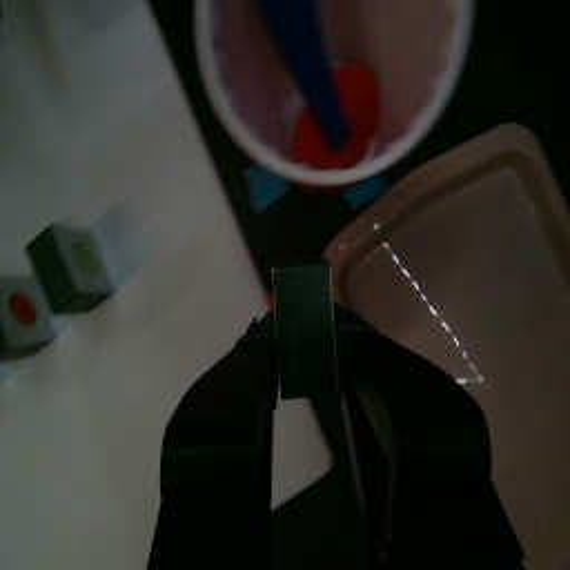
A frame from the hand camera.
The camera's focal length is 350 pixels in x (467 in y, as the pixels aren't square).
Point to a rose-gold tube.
There isn't a rose-gold tube in this view.
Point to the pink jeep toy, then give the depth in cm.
This photo doesn't show any pink jeep toy.
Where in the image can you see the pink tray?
(479, 246)
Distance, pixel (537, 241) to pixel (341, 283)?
It comes to 12.1 centimetres.
